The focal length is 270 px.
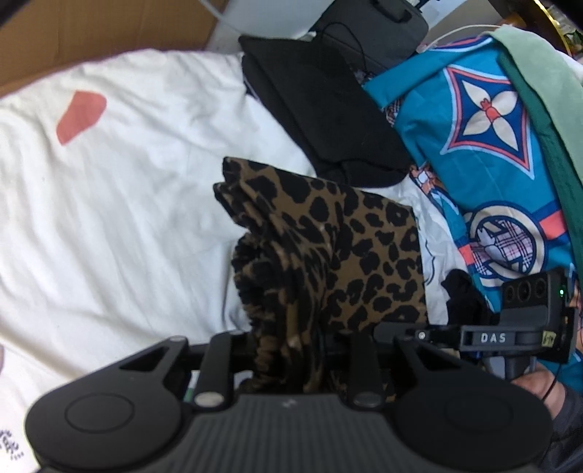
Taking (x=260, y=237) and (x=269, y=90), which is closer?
(x=260, y=237)

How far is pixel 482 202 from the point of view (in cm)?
40.8

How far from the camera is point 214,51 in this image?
1.097ft

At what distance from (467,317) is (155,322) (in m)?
0.438

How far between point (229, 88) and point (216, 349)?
328mm

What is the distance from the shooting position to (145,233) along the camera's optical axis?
195 mm

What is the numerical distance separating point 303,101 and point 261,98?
0.183 feet

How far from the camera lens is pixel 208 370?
76mm

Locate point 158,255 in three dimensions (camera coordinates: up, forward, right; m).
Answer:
(0.002, 0.195, -0.103)

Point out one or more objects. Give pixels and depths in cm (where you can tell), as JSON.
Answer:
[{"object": "blue patterned cloth", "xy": [492, 145], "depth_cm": 34.4}, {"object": "leopard-print garment", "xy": [345, 247]}, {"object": "folded black garment", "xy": [321, 119], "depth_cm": 31.7}, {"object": "white bedsheet", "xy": [127, 218], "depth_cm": 19.0}]

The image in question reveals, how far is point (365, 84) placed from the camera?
0.444m

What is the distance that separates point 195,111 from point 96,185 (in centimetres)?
14.0

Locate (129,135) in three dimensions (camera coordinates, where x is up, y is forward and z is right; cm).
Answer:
(12.0, 21.2, -15.7)

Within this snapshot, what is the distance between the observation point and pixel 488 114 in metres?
0.321

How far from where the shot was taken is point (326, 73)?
0.373 meters

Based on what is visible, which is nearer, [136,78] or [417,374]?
[417,374]

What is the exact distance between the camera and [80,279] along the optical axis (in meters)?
0.156
